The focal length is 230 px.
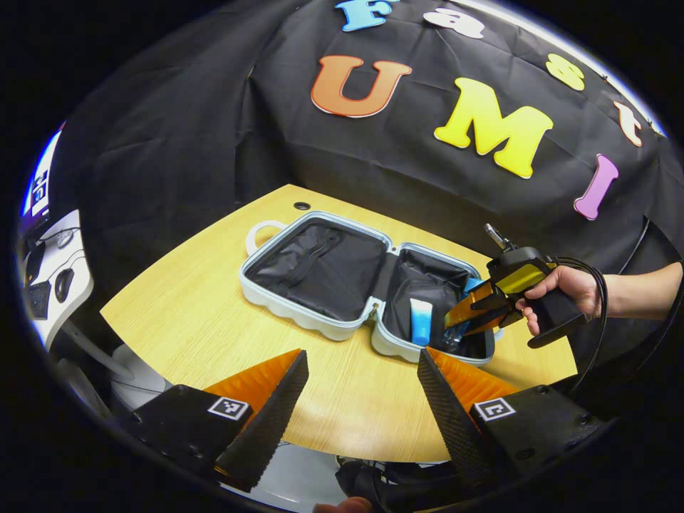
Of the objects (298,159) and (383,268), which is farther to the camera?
(298,159)

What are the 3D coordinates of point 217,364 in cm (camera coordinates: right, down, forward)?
(-17.8, 16.6, 24.4)

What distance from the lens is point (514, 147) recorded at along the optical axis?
1.521 feet

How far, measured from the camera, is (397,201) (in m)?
0.704

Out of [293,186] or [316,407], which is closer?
[316,407]

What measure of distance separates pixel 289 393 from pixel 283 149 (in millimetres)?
798

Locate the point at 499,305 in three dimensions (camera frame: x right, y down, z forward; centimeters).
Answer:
(22.9, 8.2, 26.5)

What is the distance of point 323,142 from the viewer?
2.121 ft

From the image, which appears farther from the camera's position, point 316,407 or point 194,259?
point 194,259

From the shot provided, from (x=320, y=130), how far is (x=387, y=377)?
76.1 cm

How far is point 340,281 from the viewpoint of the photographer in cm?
38.4

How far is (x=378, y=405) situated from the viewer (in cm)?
24.8

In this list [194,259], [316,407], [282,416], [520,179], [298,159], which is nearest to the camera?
[282,416]

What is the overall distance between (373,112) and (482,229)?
0.564 m

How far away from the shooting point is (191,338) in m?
0.261

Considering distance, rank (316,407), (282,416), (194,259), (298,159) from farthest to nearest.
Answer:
(298,159), (194,259), (316,407), (282,416)

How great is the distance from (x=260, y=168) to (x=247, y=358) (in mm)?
741

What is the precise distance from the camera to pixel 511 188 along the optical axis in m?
0.542

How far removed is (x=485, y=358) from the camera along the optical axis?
0.273 metres

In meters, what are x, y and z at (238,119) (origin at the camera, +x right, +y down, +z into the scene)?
(-0.392, -0.551, 0.603)

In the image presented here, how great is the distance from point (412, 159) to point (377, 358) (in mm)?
610

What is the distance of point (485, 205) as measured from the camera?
60.4cm

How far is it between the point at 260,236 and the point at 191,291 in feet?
0.748
